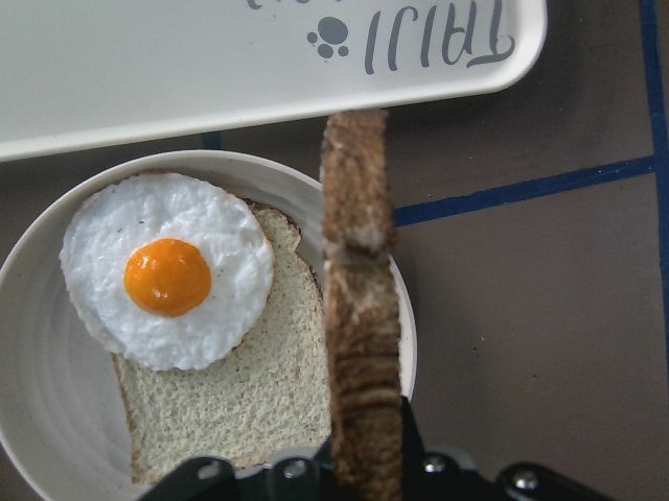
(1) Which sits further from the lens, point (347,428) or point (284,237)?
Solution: point (284,237)
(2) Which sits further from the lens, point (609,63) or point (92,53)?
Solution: point (609,63)
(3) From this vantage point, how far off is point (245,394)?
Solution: about 238 mm
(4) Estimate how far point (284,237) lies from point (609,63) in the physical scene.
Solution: about 201 mm
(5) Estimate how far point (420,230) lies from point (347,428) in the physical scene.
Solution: about 170 mm
